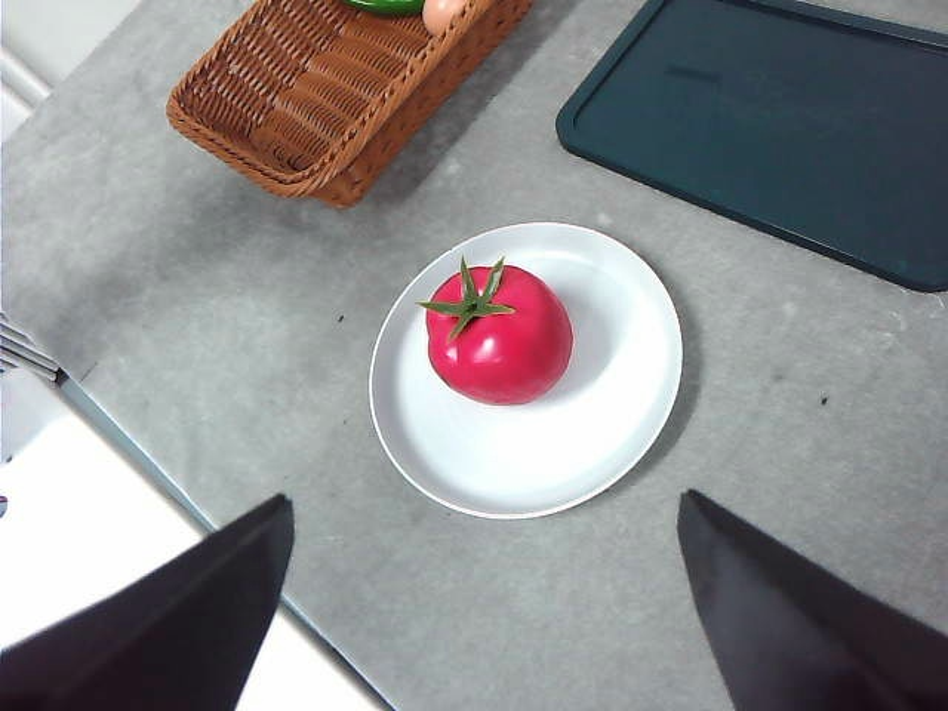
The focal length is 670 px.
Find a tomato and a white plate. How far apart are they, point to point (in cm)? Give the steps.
Tomato: pixel (498, 335), depth: about 34.2 cm
White plate: pixel (593, 430), depth: about 37.0 cm
Gap in the image plane: about 7.4 cm
Depth gap = 37.0 - 34.2 = 2.8 cm
Total distance = sqrt(gap in the image plane^2 + depth gap^2) = sqrt(7.4^2 + 2.8^2) = 7.9 cm
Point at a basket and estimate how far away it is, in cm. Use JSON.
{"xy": [332, 91], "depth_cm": 55.4}
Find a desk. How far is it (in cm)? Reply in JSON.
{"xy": [194, 295], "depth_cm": 51.3}
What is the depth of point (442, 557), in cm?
37.0
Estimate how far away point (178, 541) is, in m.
0.425
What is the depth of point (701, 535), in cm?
10.9
